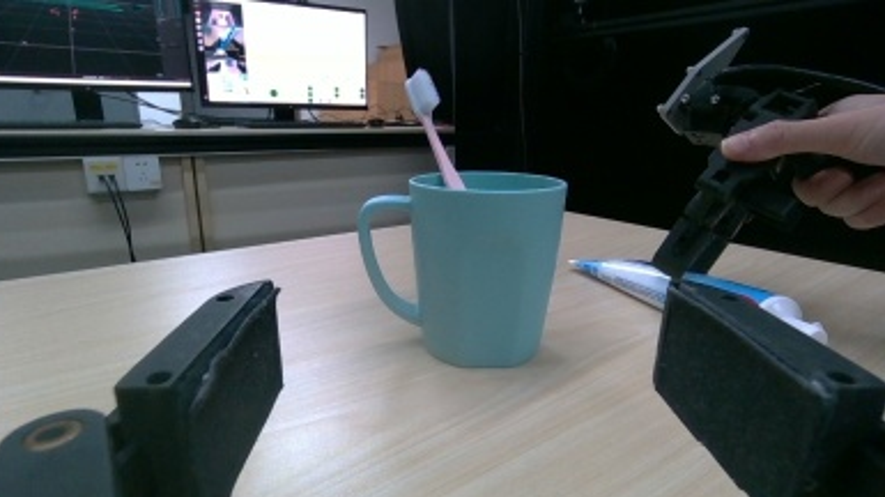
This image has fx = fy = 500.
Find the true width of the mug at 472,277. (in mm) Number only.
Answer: 110
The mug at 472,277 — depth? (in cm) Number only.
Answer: 25.9
